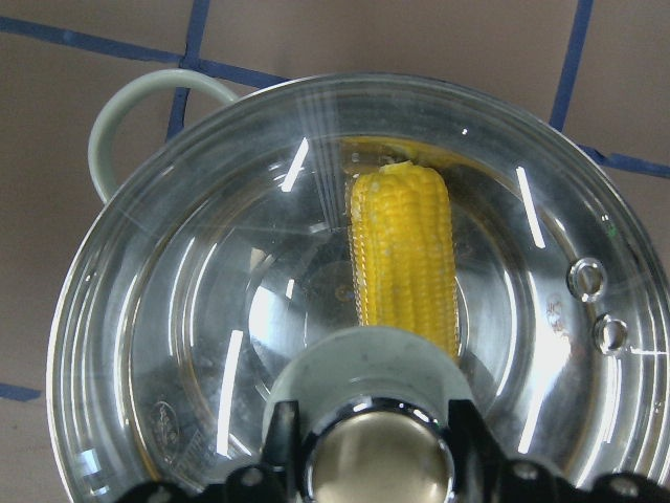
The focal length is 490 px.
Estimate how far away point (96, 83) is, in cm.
31.2
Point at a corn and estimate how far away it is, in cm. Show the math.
Location: (401, 214)
Opposite edges: (353, 266), (452, 258)
Span in the image = √((452 - 353)² + (266 - 258)²) = 99 px
True span ≈ 4.9 cm
Depth = focal length × true span / span in the image = 490 × 4.9 / 99 = 24.3 cm
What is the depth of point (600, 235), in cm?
19.8
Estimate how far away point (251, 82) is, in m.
0.314
